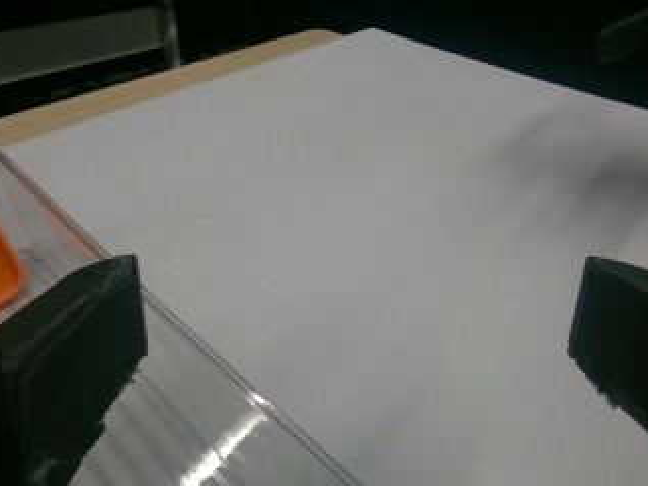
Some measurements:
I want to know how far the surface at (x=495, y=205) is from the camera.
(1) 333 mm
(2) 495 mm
(1)
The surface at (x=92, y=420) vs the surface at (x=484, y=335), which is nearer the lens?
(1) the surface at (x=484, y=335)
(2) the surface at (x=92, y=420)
(2)
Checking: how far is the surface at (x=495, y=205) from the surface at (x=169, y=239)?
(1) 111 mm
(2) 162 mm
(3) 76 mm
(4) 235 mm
(4)
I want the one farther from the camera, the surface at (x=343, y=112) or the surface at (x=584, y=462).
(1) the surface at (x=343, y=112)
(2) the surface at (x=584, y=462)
(1)
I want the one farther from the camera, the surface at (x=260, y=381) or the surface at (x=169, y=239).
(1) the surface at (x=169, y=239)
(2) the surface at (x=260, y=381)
(1)
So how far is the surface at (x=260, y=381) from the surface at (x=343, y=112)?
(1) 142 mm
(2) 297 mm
(2)
